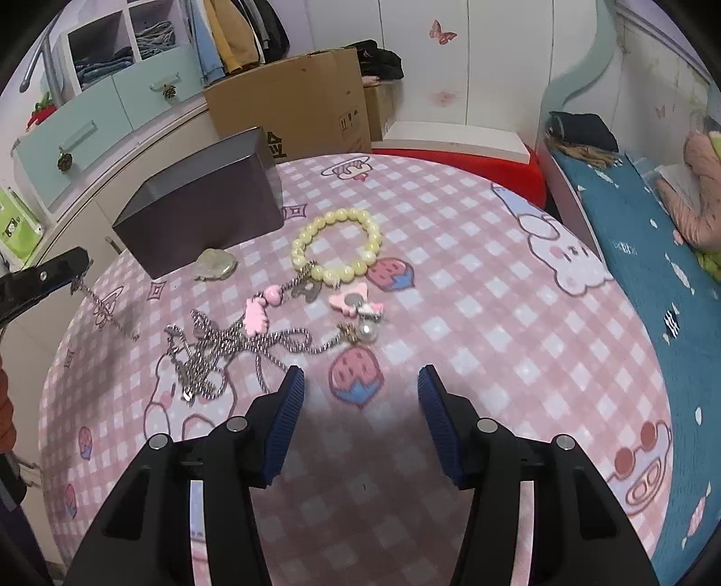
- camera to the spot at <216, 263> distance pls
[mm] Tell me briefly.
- It's about 191 mm away.
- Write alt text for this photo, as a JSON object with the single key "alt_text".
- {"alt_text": "A round table with a pink checked cover holds a beaded bracelet, a tangle of silver-coloured chain and a dark open box, with black gripper fingers in the foreground."}
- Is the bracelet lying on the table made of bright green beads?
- No, its beads are pale yellow.
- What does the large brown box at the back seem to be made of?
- Cardboard
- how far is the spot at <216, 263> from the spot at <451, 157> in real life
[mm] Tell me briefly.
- Estimated: 1075 mm.
